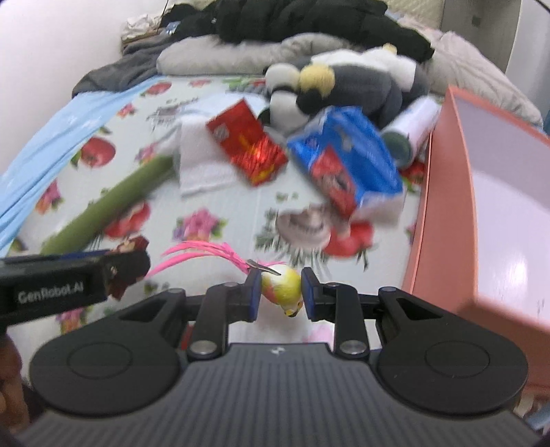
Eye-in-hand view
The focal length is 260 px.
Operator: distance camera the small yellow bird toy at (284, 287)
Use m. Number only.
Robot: 0.141
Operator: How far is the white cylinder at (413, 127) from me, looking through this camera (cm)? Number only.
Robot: 30.1
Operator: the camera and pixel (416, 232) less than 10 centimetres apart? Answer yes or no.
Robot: no
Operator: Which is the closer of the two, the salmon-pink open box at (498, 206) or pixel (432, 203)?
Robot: pixel (432, 203)
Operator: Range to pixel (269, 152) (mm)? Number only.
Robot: 294
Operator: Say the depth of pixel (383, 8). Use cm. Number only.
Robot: 63.5
